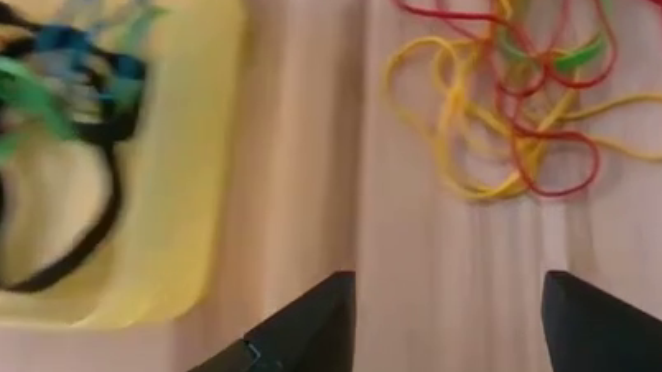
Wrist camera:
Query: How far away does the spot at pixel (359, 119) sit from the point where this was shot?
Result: about 25.2cm
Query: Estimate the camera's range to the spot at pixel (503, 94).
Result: about 23.3cm
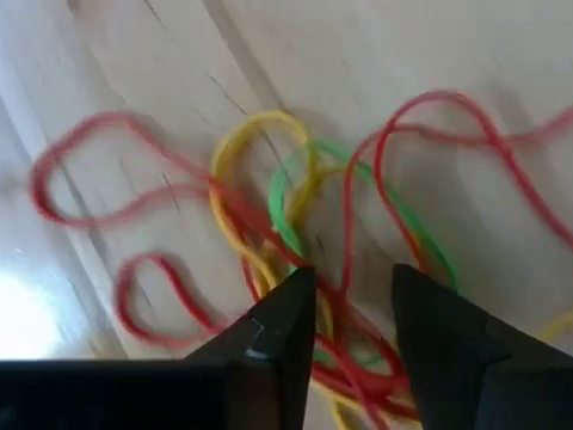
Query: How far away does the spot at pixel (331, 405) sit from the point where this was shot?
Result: about 11.3cm
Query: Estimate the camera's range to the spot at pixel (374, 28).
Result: about 11.1cm
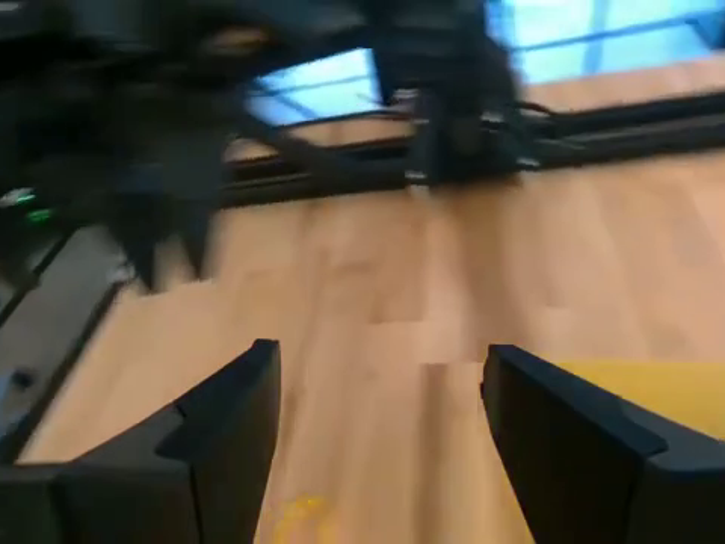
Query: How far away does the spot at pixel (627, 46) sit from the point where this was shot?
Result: about 243.9cm
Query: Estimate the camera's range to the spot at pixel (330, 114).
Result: about 65.4cm
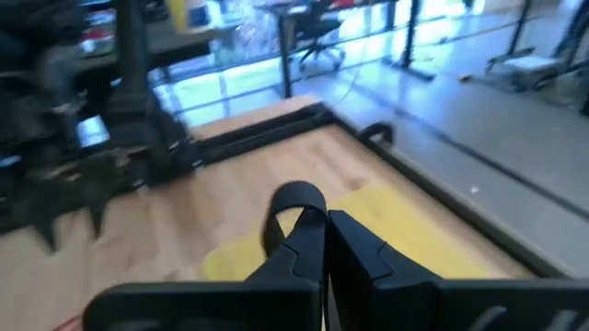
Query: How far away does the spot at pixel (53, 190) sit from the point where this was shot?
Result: about 27.9cm
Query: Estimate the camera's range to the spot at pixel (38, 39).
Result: about 25.5cm
